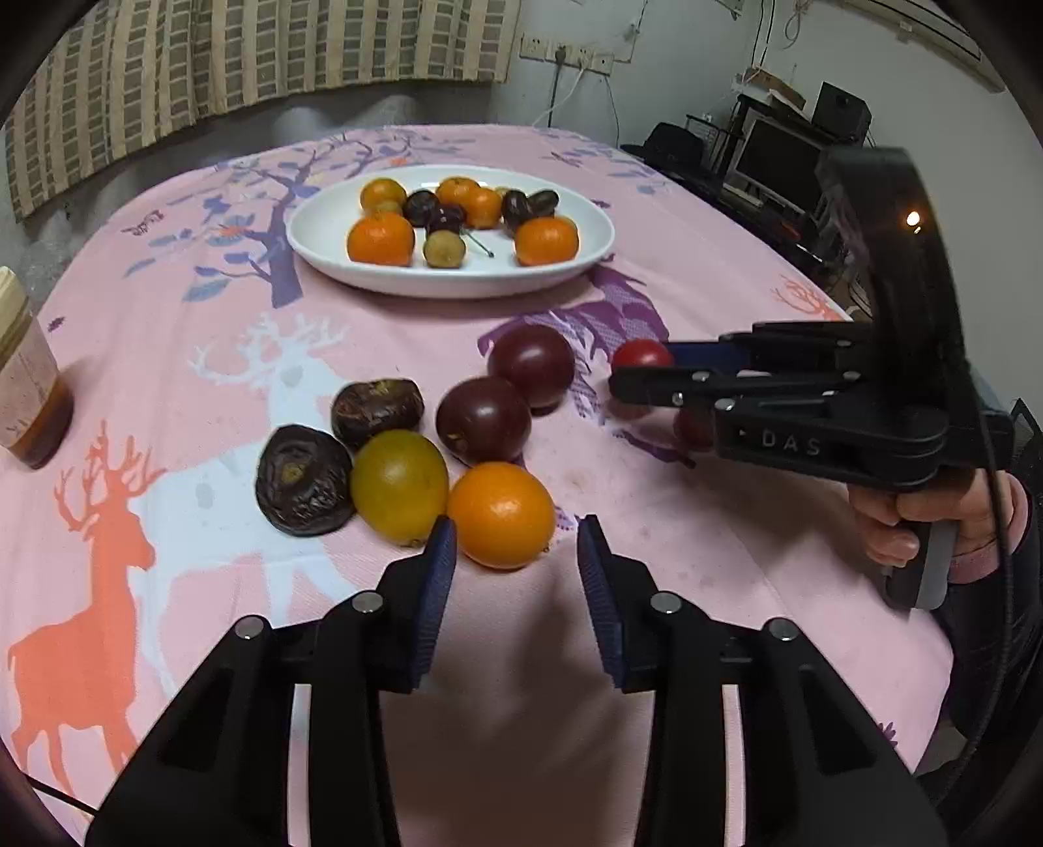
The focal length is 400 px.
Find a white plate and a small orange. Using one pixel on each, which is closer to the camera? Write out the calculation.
White plate: pixel (324, 219), depth ~ 27.3 cm
Small orange: pixel (501, 510), depth ~ 12.8 cm
Comparison: 12.8 < 27.3
Answer: small orange
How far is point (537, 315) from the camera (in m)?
0.24
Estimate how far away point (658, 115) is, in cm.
106.8
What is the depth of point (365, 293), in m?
0.23
